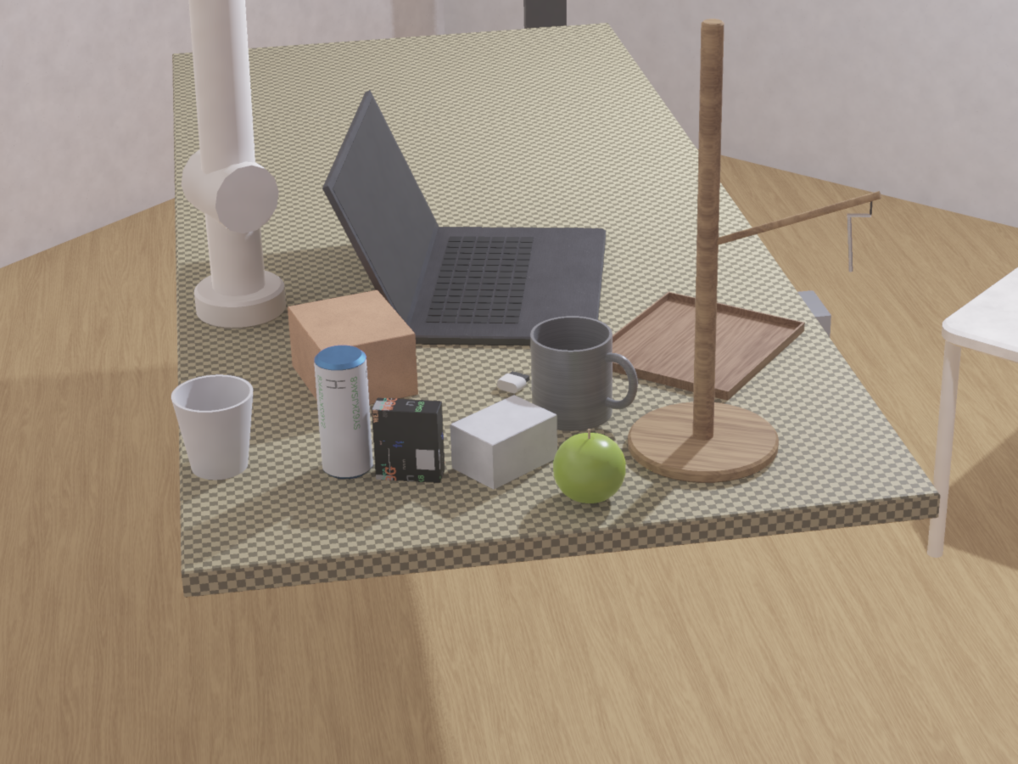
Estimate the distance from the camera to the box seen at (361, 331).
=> Roughly 7.2 feet.
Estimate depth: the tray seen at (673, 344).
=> 7.6 feet from the camera.
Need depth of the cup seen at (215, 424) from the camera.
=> Maybe 6.6 feet.
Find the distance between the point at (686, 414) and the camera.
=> That's 7.0 feet.
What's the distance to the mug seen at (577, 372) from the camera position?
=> It's 6.9 feet away.
